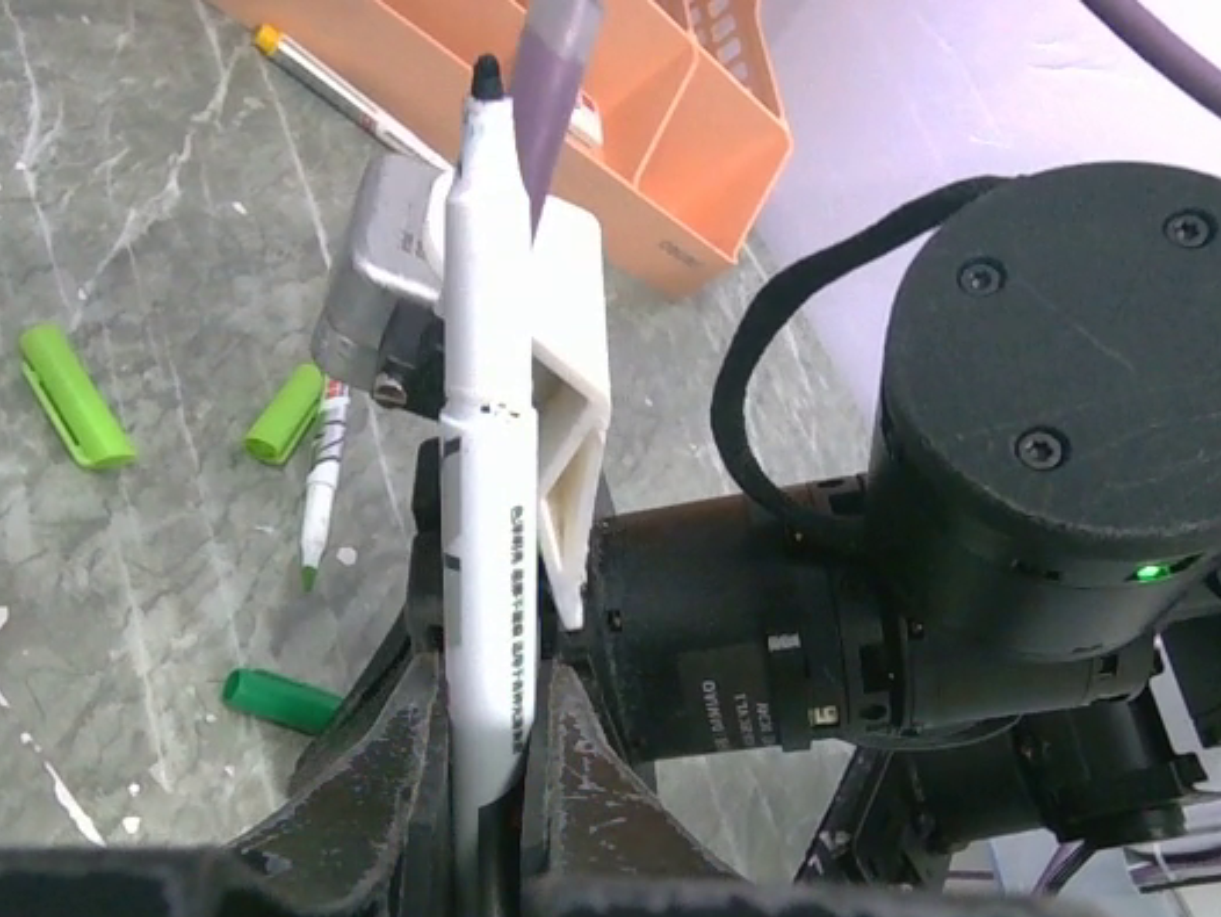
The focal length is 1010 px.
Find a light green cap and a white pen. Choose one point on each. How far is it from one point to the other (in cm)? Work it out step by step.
Light green cap: pixel (56, 377), depth ≈ 26.8 cm
White pen: pixel (488, 210), depth ≈ 10.3 cm
Gap across the image ≈ 12.7 cm
Depth gap = 26.8 - 10.3 = 16.5 cm
Total distance = √(gap across the image² + depth gap²) = √(12.7² + 16.5²) = 20.8 cm
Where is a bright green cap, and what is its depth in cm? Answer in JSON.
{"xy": [289, 416], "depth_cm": 31.8}
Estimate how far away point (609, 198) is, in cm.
48.5
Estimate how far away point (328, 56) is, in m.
0.402
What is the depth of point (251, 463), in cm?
31.5
